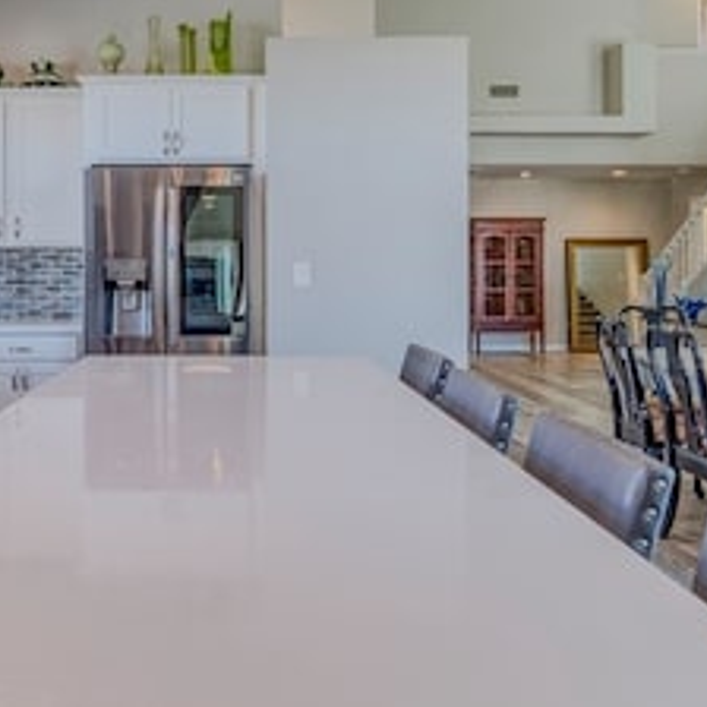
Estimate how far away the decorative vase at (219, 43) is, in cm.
486.3
